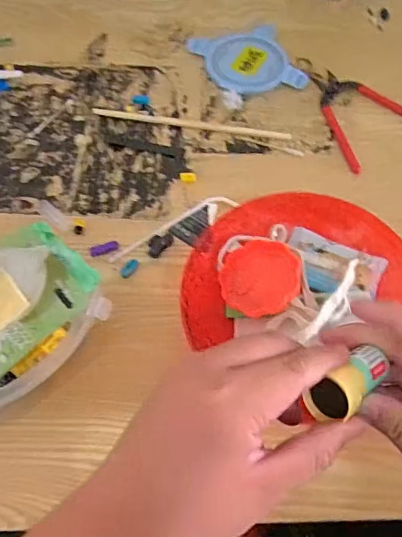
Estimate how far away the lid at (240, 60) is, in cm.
59.7
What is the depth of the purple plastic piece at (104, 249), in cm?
47.1
